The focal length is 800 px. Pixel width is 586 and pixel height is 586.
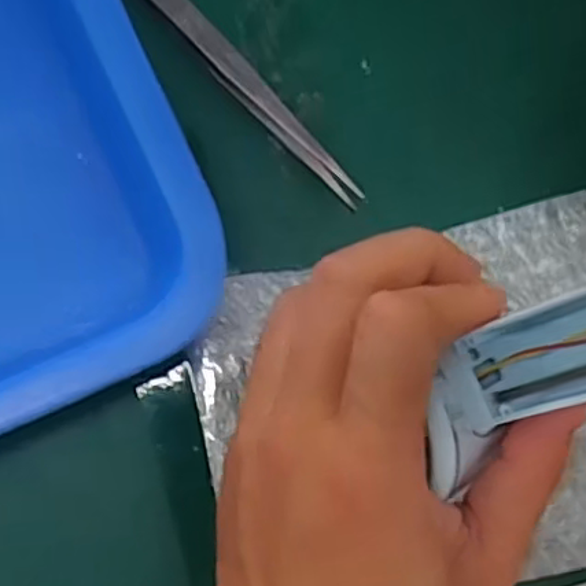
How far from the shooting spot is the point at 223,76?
0.928 feet

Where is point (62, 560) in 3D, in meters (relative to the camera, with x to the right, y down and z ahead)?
(-0.076, 0.088, 0.253)

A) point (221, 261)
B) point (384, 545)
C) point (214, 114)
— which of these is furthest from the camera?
point (214, 114)

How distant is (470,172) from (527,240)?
3.3 centimetres

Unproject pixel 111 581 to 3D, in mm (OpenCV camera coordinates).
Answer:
(-60, 95, 254)

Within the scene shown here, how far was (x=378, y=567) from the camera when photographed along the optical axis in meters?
0.194

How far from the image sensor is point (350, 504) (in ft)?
0.624

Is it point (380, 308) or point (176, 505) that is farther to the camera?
point (176, 505)

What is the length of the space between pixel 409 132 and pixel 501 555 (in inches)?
6.10

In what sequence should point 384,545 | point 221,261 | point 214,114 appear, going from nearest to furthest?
point 384,545 → point 221,261 → point 214,114

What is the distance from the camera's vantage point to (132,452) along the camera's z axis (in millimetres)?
261

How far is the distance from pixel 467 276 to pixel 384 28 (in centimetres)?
11.6

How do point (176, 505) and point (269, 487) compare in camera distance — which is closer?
point (269, 487)

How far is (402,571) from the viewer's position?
19.4cm

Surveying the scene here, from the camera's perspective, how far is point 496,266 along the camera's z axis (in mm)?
286

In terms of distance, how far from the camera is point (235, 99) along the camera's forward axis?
28.5 centimetres

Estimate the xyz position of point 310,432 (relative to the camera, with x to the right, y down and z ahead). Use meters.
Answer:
(0.004, 0.035, 0.199)

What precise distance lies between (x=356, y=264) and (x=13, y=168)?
14.3cm

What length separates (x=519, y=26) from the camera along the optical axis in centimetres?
30.4

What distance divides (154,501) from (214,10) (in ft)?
0.569

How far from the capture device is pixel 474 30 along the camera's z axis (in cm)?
30.4

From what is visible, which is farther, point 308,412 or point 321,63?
point 321,63

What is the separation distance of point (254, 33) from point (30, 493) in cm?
17.8
